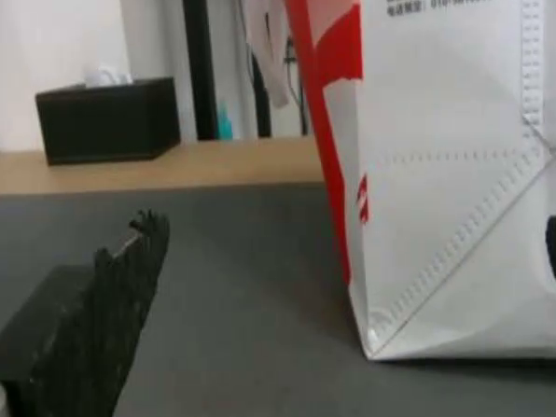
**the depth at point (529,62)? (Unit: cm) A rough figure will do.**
24 cm, roughly.

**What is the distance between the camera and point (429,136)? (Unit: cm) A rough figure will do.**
27 cm or so.

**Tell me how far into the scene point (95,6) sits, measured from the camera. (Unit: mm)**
Its depth is about 904 mm.

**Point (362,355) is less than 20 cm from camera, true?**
no

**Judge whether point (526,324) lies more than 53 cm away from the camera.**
no

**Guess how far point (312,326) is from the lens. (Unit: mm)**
I'd estimate 349 mm.

